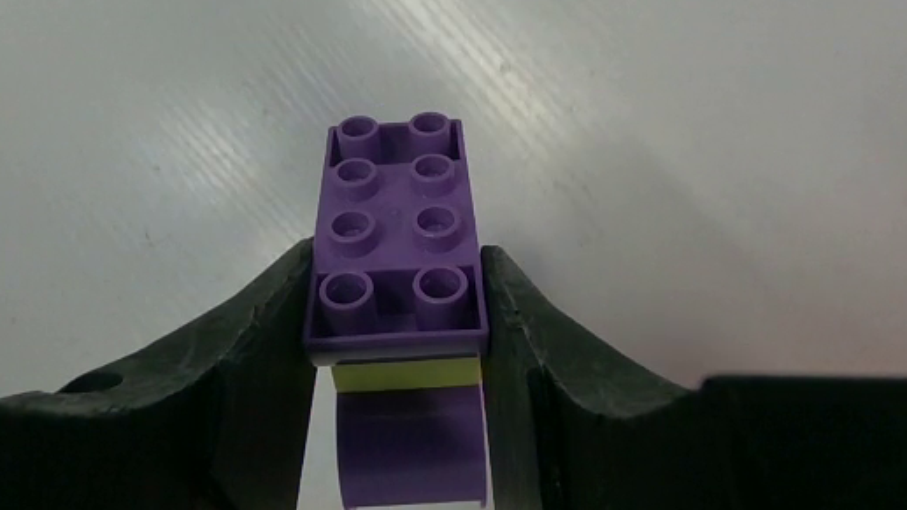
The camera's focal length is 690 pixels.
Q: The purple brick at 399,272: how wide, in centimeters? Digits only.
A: 3.1
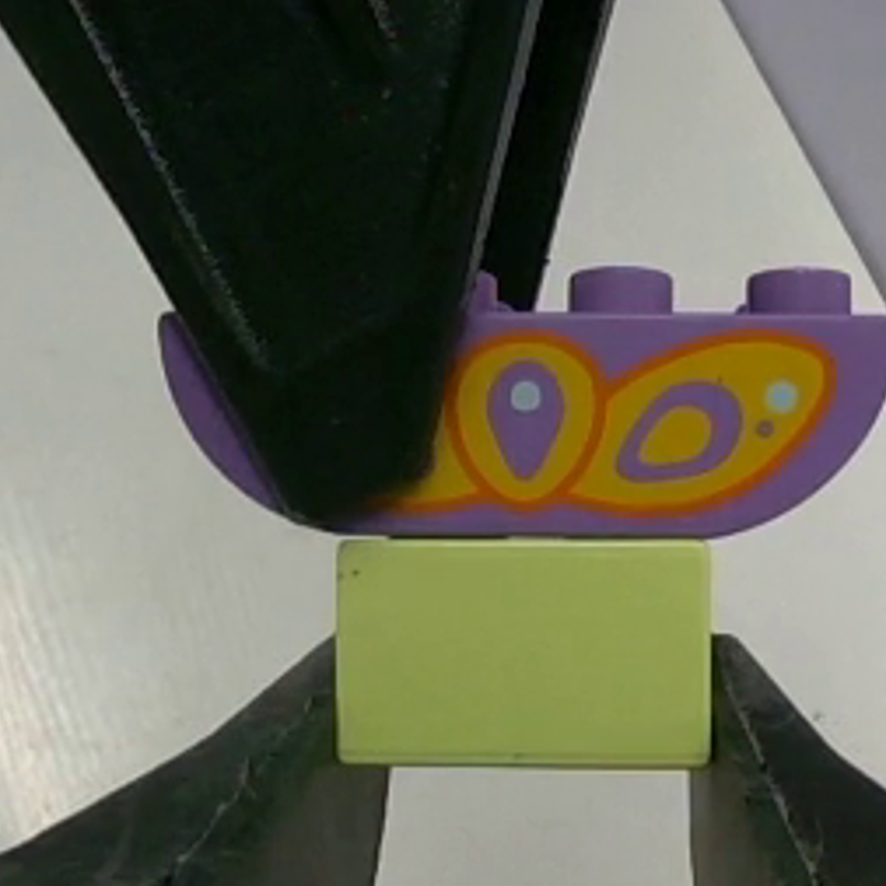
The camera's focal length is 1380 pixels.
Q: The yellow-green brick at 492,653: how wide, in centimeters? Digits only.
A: 1.9
